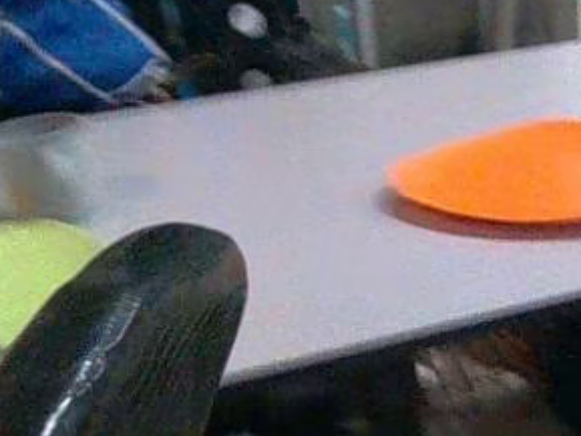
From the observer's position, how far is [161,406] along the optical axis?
8.0 centimetres

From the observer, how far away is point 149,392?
3.04 inches

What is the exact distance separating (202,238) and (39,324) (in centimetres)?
2.4

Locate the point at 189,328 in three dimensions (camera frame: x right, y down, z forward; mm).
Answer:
(-10, 11, 86)

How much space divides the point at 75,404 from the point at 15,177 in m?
0.629

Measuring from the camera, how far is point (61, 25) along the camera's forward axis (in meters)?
1.164

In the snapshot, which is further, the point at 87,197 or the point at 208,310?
the point at 87,197

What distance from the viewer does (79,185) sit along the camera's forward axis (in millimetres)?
697

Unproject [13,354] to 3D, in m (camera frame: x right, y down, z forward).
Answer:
(-0.023, 0.012, 0.075)

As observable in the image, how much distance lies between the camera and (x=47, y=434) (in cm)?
6.6

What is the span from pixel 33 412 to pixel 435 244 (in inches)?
19.21

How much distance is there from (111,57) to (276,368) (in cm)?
83.4

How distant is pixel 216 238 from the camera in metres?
0.100

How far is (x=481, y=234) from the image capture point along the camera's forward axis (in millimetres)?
543

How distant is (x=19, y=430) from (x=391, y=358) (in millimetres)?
390

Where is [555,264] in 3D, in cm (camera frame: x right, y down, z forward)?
(16.3, 2.9, 48.4)

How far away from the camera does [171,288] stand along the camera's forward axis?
0.083m

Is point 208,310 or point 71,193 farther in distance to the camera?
point 71,193

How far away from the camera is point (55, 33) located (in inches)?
45.53
